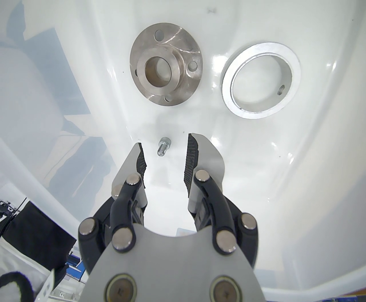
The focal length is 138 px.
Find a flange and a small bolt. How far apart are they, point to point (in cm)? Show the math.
Flange: at (183, 54), depth ≈ 8.8 cm
Small bolt: at (162, 145), depth ≈ 14.3 cm
Offset across the image ≈ 6.2 cm
Depth offset = 14.3 - 8.8 = 5.5 cm
Distance = √(offset across the image² + depth offset²) = √(6.2² + 5.5²) = 8.3 cm
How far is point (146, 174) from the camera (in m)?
0.195
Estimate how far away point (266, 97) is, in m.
0.101
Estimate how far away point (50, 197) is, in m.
0.081
